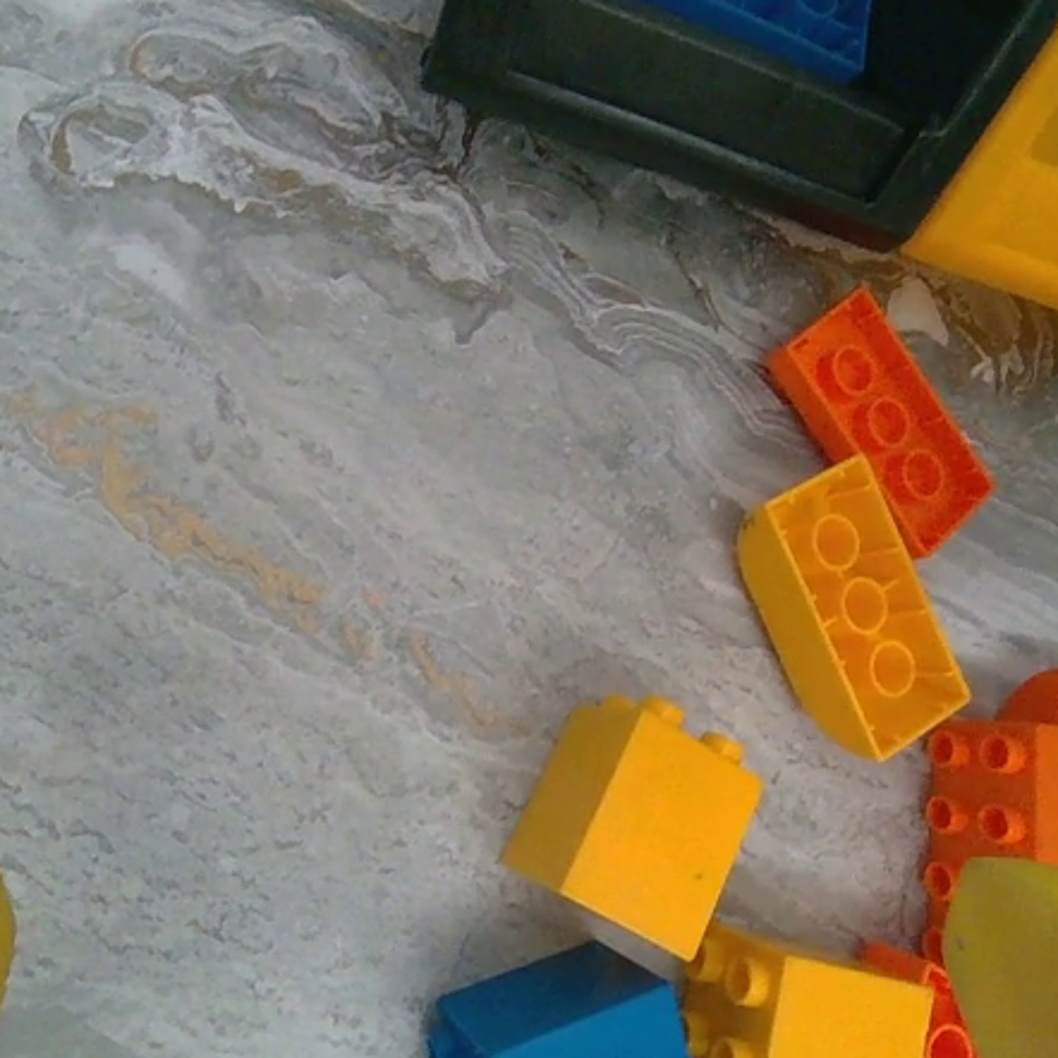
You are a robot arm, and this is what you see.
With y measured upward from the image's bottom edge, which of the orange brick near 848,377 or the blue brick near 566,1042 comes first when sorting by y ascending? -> the blue brick
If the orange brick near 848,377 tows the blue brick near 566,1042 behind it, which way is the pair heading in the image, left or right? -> right
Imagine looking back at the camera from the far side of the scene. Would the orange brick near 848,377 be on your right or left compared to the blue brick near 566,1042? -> left
